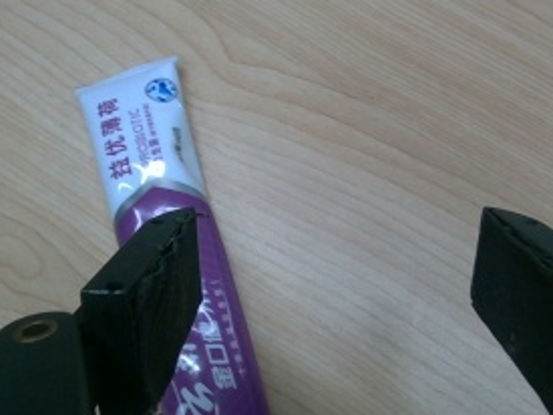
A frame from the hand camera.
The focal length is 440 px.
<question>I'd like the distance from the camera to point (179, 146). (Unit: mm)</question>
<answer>170 mm</answer>
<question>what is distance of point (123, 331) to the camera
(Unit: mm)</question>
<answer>68 mm</answer>
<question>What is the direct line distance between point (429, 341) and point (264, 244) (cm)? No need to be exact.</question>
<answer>7 cm</answer>
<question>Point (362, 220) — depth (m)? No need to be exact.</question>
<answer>0.17 m</answer>
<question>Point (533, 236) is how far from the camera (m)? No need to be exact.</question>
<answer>0.08 m</answer>
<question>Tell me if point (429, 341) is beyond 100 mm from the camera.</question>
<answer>yes</answer>
